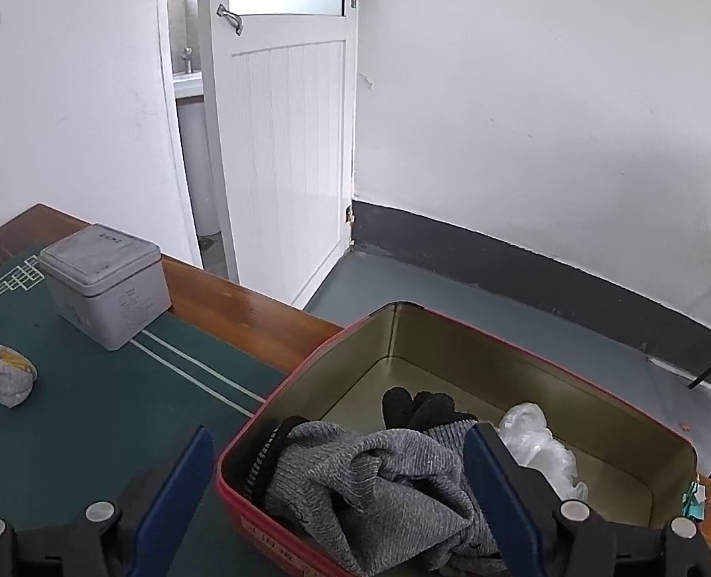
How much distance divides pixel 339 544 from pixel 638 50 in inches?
57.03

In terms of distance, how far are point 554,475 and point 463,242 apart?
144.3 centimetres

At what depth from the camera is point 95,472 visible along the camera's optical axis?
0.679 feet

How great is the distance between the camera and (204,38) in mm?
644

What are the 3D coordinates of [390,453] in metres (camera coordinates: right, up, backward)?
(0.015, -0.066, -0.154)

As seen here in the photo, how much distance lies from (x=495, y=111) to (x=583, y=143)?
1.052 feet

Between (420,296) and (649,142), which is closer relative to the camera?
(649,142)

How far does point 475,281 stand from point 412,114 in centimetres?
71.7

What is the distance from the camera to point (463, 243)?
157.5cm

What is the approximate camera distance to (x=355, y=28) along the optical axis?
125.6cm

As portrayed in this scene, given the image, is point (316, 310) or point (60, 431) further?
point (316, 310)

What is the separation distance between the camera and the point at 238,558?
7.09 inches

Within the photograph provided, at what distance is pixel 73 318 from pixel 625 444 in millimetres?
452

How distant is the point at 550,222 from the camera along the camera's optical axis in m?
1.36

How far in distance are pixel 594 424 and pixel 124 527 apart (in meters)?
0.27

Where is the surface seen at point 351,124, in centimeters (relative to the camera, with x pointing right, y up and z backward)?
(-0.9, 62.6, -147.0)

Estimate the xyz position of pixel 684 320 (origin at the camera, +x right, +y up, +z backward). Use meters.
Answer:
(1.324, -0.095, -1.239)

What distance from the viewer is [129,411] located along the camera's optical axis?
9.81 inches

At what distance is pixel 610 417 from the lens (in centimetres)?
22.1

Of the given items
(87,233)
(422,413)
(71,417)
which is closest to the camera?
(422,413)

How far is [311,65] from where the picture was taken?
3.471 feet

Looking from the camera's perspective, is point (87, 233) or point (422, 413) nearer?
point (422, 413)

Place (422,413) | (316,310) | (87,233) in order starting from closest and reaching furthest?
(422,413) < (87,233) < (316,310)
